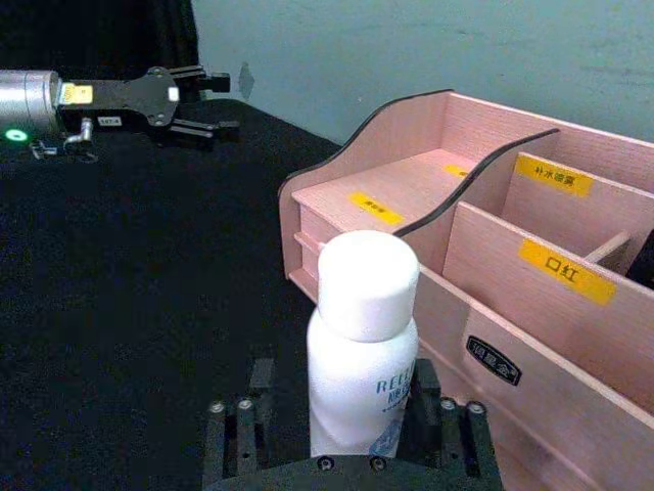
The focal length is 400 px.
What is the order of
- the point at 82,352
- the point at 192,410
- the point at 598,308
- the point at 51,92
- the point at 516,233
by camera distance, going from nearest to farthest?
the point at 598,308
the point at 516,233
the point at 192,410
the point at 82,352
the point at 51,92

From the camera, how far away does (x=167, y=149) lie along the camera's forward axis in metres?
0.619

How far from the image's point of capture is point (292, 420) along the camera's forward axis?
0.807 ft

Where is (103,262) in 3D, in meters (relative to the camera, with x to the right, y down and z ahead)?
(-0.208, 0.016, 0.376)

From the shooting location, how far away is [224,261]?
1.249ft

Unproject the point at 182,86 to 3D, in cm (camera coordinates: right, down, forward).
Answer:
(-14.1, -15.7, 39.6)

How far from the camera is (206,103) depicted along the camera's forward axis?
841mm

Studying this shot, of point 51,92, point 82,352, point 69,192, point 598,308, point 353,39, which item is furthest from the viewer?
point 353,39

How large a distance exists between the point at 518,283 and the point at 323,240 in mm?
139

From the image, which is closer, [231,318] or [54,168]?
[231,318]

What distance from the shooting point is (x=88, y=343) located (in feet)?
0.968

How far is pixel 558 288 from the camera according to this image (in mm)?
219

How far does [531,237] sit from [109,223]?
0.407 meters

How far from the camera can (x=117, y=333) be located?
302mm

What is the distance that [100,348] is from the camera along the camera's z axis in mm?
291

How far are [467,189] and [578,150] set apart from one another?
0.342ft

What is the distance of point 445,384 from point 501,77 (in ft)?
1.050

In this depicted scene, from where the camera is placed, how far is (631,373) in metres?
0.201

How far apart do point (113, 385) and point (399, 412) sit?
199mm

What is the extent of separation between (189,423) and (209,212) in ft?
0.871

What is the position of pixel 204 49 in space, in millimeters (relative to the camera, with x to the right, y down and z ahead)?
(-271, -443, 904)

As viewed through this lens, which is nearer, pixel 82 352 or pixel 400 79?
pixel 82 352

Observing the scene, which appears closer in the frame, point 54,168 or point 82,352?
point 82,352
